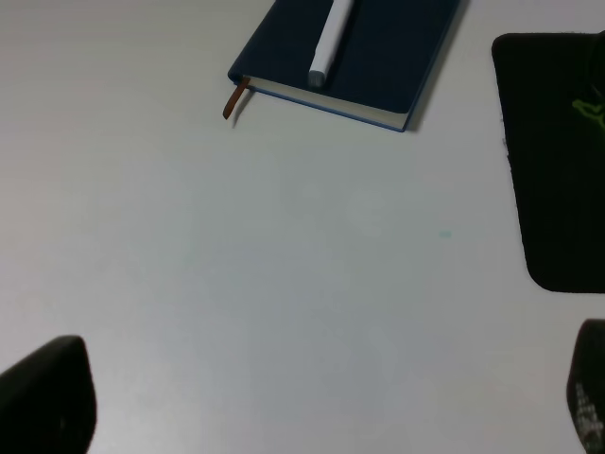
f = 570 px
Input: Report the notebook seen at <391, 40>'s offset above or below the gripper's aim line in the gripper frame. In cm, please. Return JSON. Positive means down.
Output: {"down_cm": -3.3}
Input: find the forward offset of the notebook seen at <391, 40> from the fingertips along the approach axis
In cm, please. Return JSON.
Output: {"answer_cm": 40.6}
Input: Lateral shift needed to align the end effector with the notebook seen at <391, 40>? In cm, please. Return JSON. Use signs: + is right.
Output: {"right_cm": 7.0}
